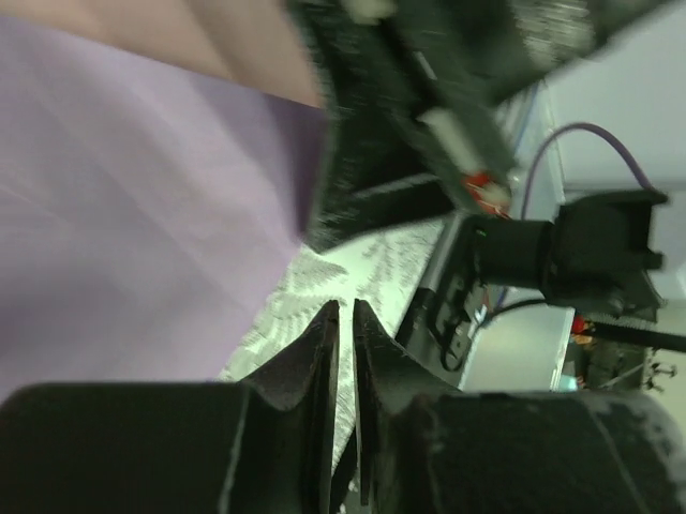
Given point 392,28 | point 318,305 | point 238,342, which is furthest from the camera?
point 318,305

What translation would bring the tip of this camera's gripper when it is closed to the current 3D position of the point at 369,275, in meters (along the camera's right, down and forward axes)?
(0.015, -0.008, 0.126)

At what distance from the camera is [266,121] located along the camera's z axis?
0.20 metres

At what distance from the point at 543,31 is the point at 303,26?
67mm

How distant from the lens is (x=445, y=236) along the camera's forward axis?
14.35 inches

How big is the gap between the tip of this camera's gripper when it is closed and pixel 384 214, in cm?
5.6

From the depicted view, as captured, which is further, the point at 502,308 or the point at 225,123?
the point at 502,308

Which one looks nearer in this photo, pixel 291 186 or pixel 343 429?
pixel 291 186

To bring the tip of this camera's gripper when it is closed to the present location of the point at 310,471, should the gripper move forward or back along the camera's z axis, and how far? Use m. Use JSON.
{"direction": "back", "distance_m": 0.089}

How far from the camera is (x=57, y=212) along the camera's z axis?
0.13 metres

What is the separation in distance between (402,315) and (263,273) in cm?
14.1

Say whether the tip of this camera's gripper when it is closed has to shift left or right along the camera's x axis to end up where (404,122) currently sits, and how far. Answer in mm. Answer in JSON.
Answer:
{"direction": "right", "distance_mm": 20}

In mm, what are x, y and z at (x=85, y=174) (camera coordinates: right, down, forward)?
(-88, -28, 139)

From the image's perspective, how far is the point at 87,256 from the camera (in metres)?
0.14

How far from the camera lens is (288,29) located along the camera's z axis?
20.4 cm

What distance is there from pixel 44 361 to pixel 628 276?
32.4 centimetres

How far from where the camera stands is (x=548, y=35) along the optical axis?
11.8 centimetres

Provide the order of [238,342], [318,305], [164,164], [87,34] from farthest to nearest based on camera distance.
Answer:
[318,305]
[238,342]
[164,164]
[87,34]

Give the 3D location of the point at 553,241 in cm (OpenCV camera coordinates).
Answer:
(16.5, -1.4, 33.7)

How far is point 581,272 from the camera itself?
12.11 inches

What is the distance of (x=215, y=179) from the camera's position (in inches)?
7.05

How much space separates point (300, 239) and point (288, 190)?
2.7 centimetres

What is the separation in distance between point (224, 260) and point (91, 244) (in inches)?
2.16

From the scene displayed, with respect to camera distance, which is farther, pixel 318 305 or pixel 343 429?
pixel 343 429

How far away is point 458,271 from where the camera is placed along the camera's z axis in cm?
36.4

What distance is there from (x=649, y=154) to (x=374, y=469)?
69.7 centimetres

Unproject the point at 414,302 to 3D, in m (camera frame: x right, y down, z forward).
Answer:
(0.051, 0.035, 0.332)
